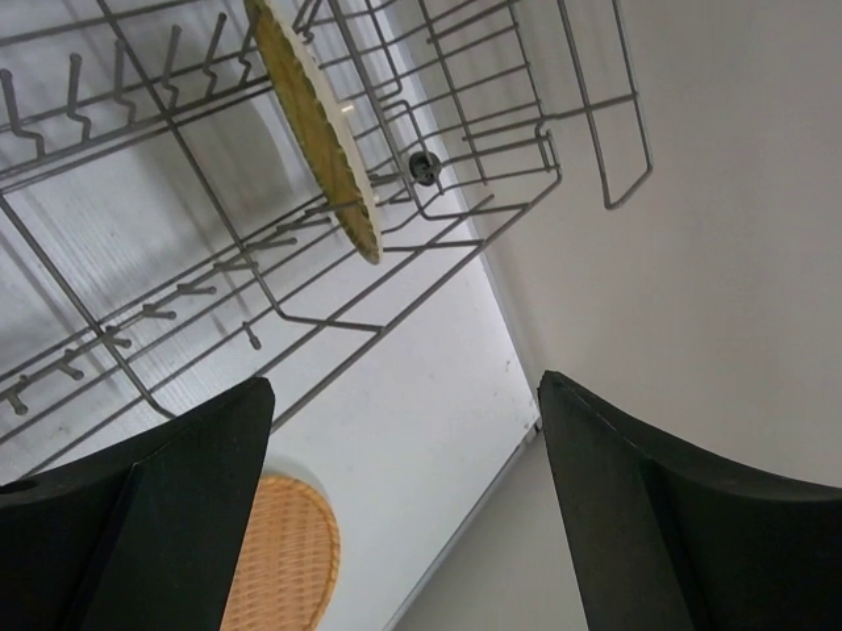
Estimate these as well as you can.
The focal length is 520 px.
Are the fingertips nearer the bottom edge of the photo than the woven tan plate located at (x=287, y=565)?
no
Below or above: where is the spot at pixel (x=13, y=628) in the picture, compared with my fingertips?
below
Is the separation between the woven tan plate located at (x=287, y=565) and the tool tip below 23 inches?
yes
